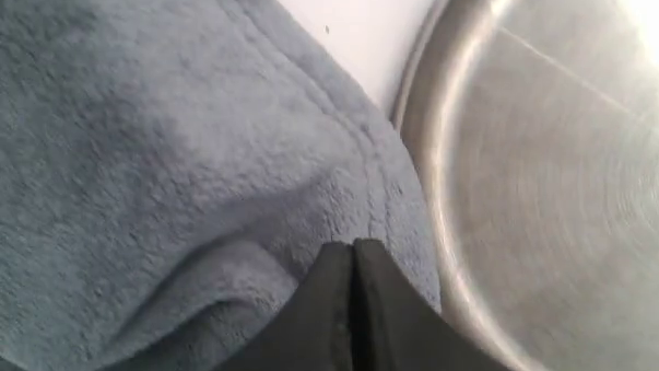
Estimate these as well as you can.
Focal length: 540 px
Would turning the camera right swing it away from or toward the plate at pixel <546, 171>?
toward
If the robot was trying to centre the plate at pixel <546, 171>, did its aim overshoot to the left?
yes
